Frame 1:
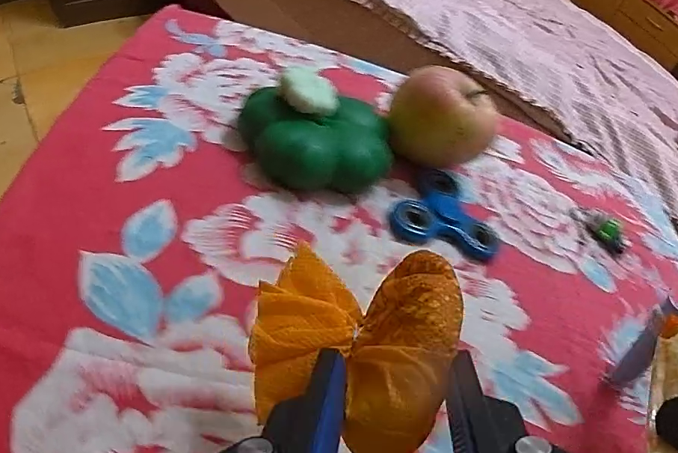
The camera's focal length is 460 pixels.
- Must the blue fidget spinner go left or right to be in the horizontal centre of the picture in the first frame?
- Left
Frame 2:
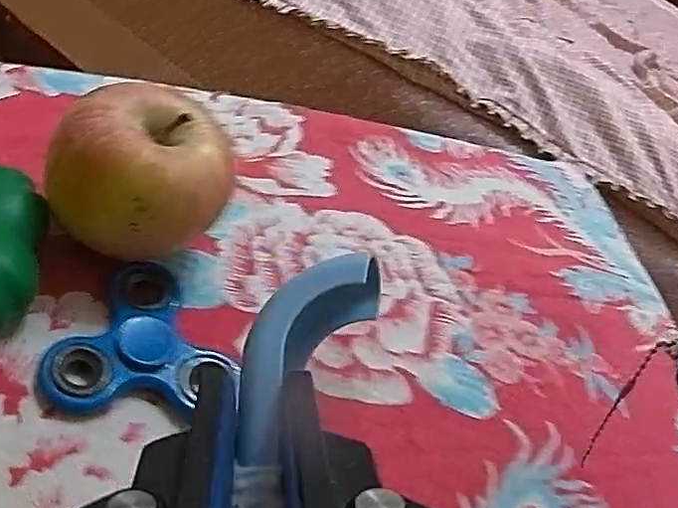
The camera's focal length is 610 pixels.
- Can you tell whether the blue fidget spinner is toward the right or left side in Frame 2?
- Left
